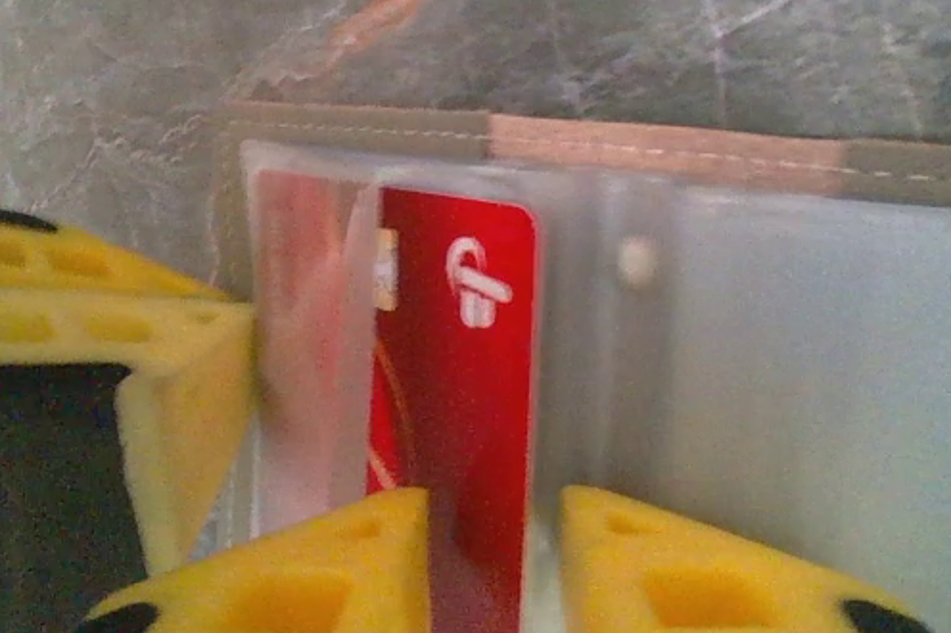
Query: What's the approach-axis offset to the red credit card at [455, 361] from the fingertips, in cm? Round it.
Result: 1
